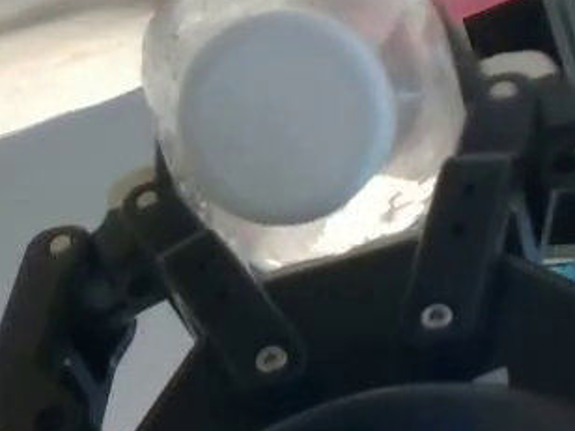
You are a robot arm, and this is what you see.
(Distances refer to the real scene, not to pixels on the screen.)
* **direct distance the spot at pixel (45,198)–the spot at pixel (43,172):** 0.1 ft
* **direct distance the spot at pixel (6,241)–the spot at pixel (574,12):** 4.6 ft
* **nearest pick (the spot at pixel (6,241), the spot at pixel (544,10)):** the spot at pixel (6,241)
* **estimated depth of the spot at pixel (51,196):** 4.1 ft
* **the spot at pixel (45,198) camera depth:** 4.1 ft
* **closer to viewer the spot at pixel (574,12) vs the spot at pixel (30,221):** the spot at pixel (30,221)
